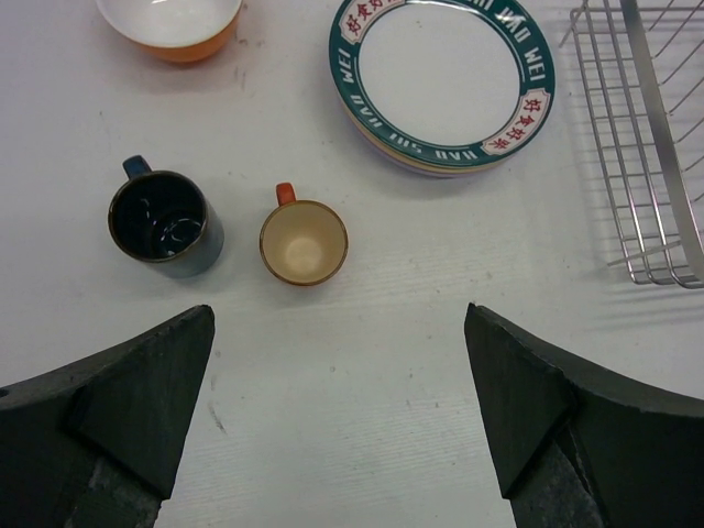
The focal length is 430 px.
Query: The dark blue mug near [165, 224] — depth? I need it in cm. Number only.
Result: 34.3
Query: please estimate depth for the orange mug near [303, 242]
I need it in cm. Number only.
Result: 35.6
Query: Judge whether the orange bowl near [169, 21] lies more than 80 cm away from the camera. Return a boolean.
Result: false
Query: What's the z-distance of pixel [496, 283] from the camera? I need it in cm. Number only.
Result: 38.1
